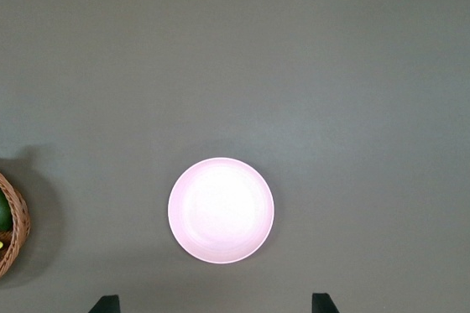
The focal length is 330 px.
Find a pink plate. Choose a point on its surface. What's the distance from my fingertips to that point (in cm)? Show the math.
Where the fingertips would meet: at (216, 300), depth ~ 16.4 cm
Pink plate: at (221, 210), depth ~ 62.3 cm
Ahead = object depth - fingertip depth = 62.3 - 16.4 = 45.9 cm
Right of the fingertips ~ -2.0 cm
Down from the fingertips ~ -0.5 cm
Total distance = sqrt(ahead**2 + right**2 + down**2) = sqrt(45.9**2 + (-2.0)**2 + (-0.5)**2) = 45.9 cm
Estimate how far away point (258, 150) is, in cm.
62.9
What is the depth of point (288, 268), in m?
0.628
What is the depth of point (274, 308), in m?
0.627
